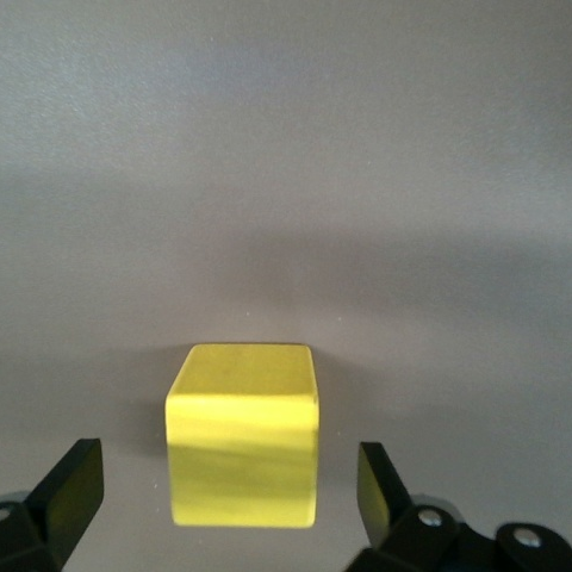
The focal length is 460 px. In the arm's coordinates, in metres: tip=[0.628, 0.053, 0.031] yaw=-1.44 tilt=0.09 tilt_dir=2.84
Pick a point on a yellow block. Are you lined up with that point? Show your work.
Yellow block: at (242, 399)
Going straight down, the gripper lands at: (234, 455)
Gap right in the picture ≈ 0.004 m
Gap up in the picture ≈ 0.027 m
Picture right, in the arm's axes = (cos(yaw), sin(yaw)) = (cos(-1.44), sin(-1.44)) = (0.130, -0.991)
Picture up, in the arm's axes = (-sin(yaw), cos(yaw)) = (0.991, 0.130)
Move = gap right × picture right + gap up × picture up = 0.004 × (0.130, -0.991) + 0.027 × (0.991, 0.130) = (0.027, 0.000) m
New position = tip + move = (0.628, 0.053) + (0.027, 0.000) = (0.655, 0.053) m
Length of the move = √(0.027² + 0.000²) = 0.027 m
Lined up (within 0.02 m)? 0.027 ≥ 0.02, so no
